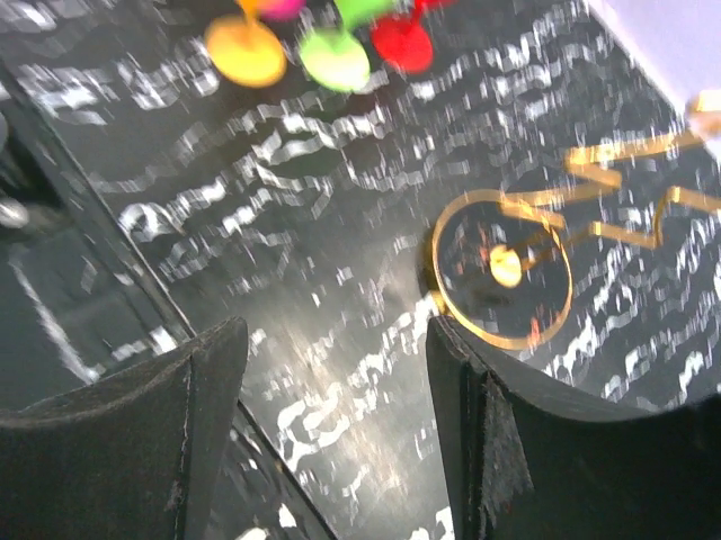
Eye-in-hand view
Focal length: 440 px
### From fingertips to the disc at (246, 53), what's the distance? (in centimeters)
approximately 38.9 cm

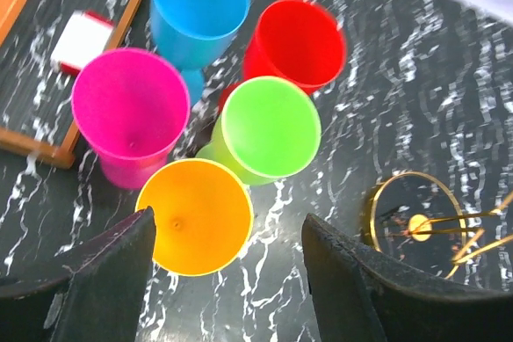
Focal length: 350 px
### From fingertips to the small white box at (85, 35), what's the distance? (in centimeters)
approximately 34.9 cm

